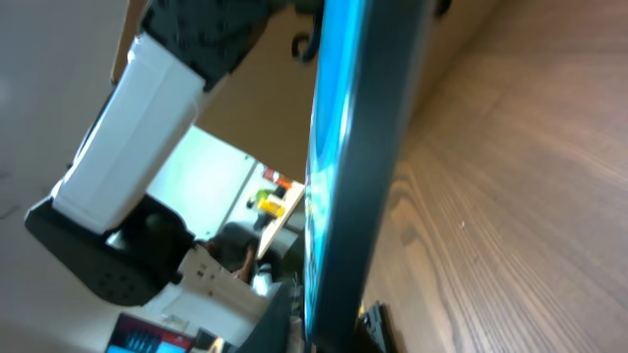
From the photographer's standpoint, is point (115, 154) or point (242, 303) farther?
point (242, 303)

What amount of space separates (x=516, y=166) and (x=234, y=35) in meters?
0.42

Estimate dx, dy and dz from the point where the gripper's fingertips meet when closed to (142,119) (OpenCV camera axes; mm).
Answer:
(-128, -78, 146)

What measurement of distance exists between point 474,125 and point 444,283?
11.39 inches

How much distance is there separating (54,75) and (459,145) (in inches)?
123.18

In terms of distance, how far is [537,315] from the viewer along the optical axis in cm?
32.6

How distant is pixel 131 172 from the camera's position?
263 millimetres

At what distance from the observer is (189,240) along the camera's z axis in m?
0.35

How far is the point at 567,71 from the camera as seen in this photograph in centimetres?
43.7

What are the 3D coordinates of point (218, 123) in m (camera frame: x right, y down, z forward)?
(-0.245, -0.138, 0.840)

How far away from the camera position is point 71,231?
0.27 m

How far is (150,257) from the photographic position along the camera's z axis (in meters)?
0.30

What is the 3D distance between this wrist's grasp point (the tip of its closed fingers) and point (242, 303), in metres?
0.30

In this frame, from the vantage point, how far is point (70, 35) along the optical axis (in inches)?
95.81

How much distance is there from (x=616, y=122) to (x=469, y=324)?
0.28 meters

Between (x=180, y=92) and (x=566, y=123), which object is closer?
(x=180, y=92)

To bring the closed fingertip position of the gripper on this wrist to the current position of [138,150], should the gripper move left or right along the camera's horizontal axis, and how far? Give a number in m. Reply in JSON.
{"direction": "left", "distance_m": 0.138}

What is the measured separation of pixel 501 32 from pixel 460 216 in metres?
0.40

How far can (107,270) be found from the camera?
288 mm

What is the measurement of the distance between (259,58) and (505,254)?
25.34 inches

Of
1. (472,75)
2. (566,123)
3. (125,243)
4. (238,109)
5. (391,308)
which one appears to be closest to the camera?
(125,243)

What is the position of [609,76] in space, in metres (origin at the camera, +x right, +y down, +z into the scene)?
(0.356, -0.117, 0.377)

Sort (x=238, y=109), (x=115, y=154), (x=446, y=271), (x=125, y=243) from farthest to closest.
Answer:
1. (x=238, y=109)
2. (x=446, y=271)
3. (x=125, y=243)
4. (x=115, y=154)

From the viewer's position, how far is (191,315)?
0.34 m

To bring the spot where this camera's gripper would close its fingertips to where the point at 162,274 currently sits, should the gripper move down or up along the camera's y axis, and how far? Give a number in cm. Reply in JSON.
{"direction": "down", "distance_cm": 6.1}

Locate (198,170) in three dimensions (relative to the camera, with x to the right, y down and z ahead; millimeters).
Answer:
(-969, -45, 2744)

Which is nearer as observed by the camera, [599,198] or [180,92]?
[180,92]
